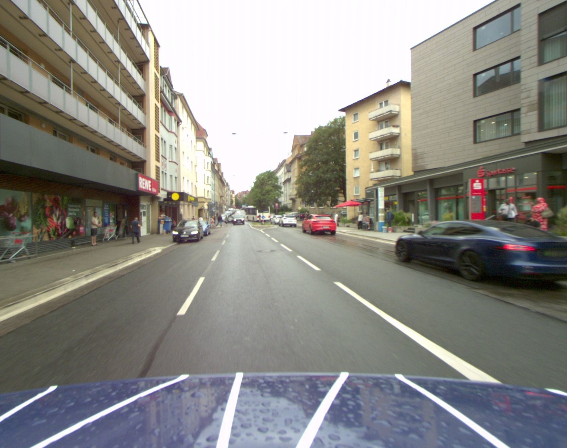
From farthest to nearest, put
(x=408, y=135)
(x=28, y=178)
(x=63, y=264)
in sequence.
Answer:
1. (x=408, y=135)
2. (x=28, y=178)
3. (x=63, y=264)

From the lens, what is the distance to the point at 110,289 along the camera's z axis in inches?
282

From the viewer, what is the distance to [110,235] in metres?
18.5

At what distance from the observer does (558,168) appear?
56.2 ft

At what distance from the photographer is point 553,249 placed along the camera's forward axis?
21.8ft

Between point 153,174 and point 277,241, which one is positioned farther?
point 153,174

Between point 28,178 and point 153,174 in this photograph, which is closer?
point 28,178

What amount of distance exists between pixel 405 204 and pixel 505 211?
51.7ft

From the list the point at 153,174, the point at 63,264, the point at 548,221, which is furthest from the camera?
the point at 153,174

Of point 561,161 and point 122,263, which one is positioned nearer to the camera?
point 122,263

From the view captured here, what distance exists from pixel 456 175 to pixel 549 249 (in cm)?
1965

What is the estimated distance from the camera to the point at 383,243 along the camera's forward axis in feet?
63.6

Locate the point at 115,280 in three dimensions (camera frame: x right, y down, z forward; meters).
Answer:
(-4.76, 1.60, 8.16)

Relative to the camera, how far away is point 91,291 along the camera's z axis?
7124 mm

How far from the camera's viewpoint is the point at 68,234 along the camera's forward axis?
13944 mm

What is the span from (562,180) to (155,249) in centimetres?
2017

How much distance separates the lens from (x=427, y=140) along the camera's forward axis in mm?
29035

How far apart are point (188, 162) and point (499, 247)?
134 ft

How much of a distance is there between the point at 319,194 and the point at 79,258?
45.1 meters

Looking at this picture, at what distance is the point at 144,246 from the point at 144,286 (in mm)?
10663

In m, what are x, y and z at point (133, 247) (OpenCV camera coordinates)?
(-8.39, 1.30, 16.23)

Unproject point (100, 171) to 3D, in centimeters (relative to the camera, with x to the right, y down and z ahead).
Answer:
(-874, -247, 1357)

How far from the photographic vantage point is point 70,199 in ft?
46.5
